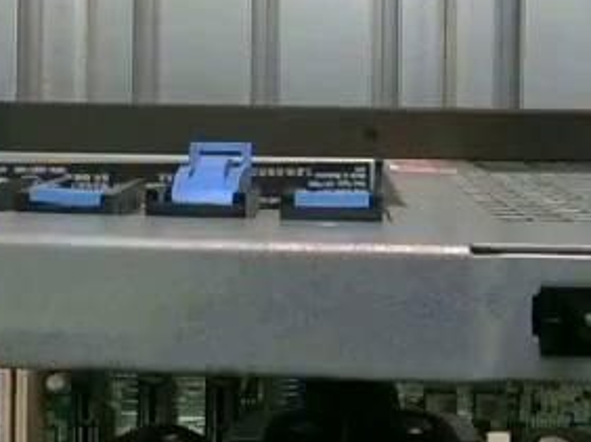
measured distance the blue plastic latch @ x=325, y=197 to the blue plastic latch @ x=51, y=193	4.3 centimetres.
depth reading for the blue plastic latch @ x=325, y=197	12.6 centimetres.
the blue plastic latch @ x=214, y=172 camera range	13.7 centimetres.
